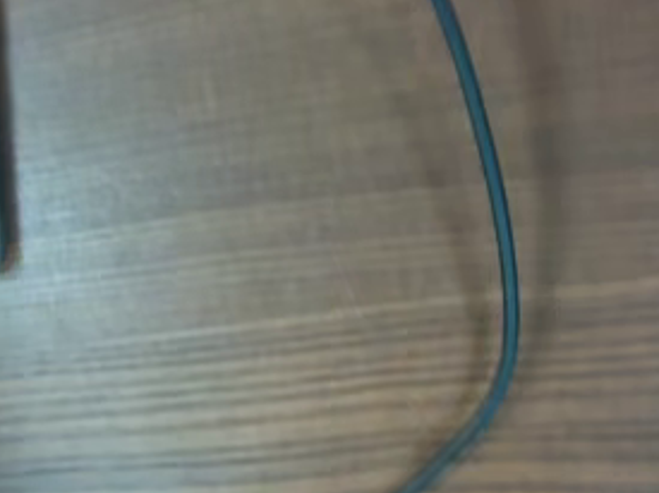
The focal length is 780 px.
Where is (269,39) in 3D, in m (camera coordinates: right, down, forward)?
(-0.018, -0.060, 0.231)

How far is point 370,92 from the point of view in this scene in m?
0.227

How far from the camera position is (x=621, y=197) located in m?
0.218

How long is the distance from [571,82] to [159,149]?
0.115m

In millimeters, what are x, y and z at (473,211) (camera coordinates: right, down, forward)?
(37, -9, 223)

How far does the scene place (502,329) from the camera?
224 millimetres

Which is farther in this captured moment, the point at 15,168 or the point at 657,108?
the point at 15,168

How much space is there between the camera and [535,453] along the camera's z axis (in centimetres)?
22.3

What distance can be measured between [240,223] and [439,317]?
6.3cm

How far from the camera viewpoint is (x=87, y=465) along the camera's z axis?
0.806 ft

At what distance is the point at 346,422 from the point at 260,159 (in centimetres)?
8.2

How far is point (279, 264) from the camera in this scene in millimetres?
233

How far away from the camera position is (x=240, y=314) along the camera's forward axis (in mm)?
235

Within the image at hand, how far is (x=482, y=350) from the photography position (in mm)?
225

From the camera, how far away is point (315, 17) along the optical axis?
22.8 cm

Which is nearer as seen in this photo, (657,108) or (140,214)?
(657,108)

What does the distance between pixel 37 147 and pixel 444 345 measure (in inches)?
5.57

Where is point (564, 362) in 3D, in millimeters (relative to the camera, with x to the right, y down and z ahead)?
(61, 31, 221)

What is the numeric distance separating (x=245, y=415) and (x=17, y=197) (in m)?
0.104

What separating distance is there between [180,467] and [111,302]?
0.057m
